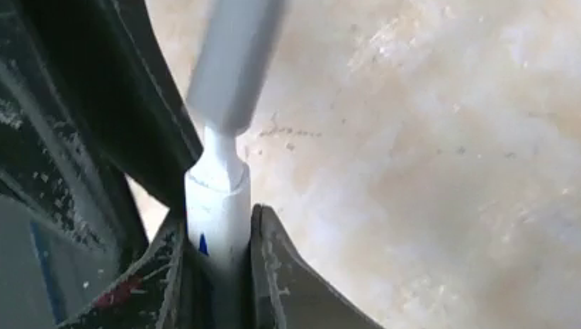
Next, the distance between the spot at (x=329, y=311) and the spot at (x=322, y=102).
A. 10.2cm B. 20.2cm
B

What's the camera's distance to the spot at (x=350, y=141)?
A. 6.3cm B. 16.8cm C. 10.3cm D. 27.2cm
D

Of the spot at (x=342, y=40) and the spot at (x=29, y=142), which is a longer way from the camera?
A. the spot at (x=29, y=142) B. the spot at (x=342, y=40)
B

